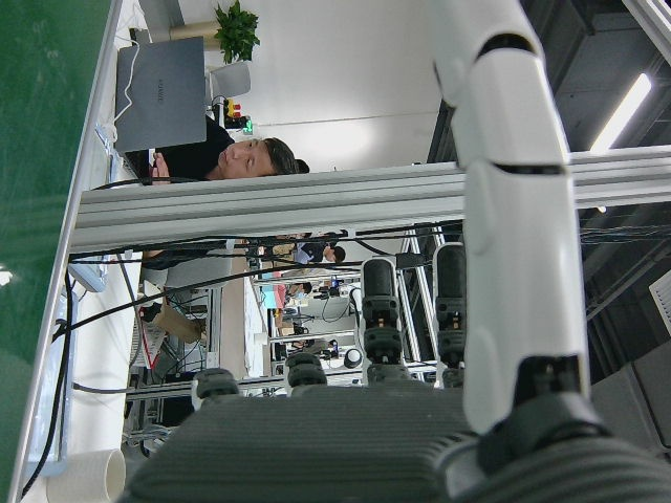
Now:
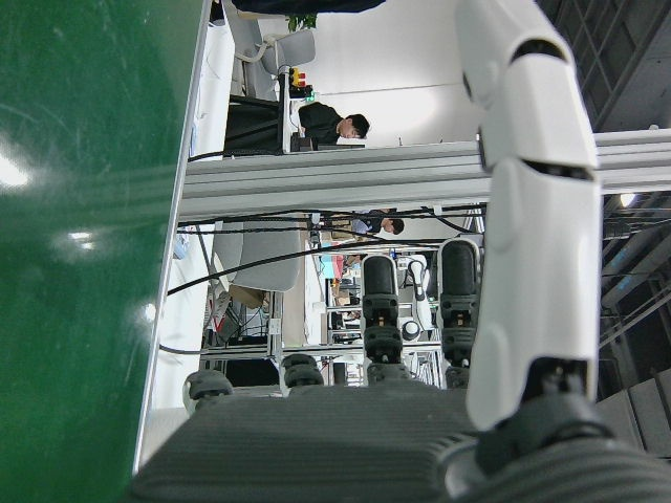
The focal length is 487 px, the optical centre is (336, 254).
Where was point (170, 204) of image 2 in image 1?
[61, 230]
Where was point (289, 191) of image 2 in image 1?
[202, 216]
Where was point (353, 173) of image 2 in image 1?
[267, 197]
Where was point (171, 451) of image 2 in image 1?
on the gripper
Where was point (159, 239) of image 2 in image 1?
[46, 266]
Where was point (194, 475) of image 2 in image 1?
on the gripper
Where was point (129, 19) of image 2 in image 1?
[8, 38]
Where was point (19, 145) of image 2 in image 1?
out of view
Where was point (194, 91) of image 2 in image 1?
[94, 115]
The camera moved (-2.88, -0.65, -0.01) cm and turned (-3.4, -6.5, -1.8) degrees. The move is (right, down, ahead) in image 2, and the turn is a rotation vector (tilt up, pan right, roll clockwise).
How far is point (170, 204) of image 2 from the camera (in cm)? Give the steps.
Match in image 1: (61, 230)
Lens distortion: small
Without the rotation = (61, 230) rotated by (3.4, 6.5, 1.8) degrees = (130, 196)
Disparity in x = 130 − 170 = -40 px
Pixels from centre = 130 − 336 = -206 px
Depth = (focal length × move right − pixels from centre × move ahead) ÷ disparity = (487 × (-2.88) − (-206) × (-0.01)) ÷ (-40) = (-1402.56 − 2.06) ÷ (-40) = -1404.62 ÷ (-40) = 35.1 cm
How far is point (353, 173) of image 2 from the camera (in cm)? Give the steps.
Match in image 1: (267, 197)
Lens distortion: small
Without the rotation = (267, 197) rotated by (3.4, 6.5, 1.8) degrees = (325, 167)
Disparity in x = 325 − 353 = -28 px
Pixels from centre = 325 − 336 = -11 px
Depth = (focal length × move right − pixels from centre × move ahead) ÷ disparity = (487 × (-2.88) − (-11) × (-0.01)) ÷ (-28) = (-1402.56 − 0.11) ÷ (-28) = -1402.67 ÷ (-28) = 50.1 cm
